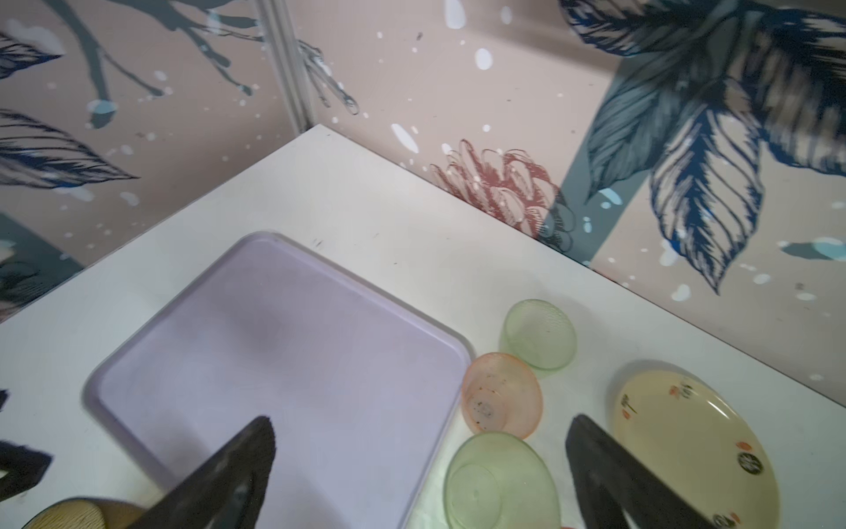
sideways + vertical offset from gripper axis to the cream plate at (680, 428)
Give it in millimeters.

The in-plane displacement from the gripper axis to the cream plate at (680, 428) amounts to 288 mm to the right and 217 mm down.

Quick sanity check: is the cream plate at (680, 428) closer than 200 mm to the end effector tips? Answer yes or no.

No

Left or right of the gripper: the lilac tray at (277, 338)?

Relative to the gripper, the lilac tray at (277, 338) is on the left.

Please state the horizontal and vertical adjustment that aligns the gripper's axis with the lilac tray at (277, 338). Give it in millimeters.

The in-plane displacement from the gripper axis to the lilac tray at (277, 338) amounts to 179 mm to the left and 166 mm down.

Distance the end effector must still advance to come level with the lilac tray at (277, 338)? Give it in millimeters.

In the pointing direction, the distance still to close between the jaws and the lilac tray at (277, 338) is 234 mm.

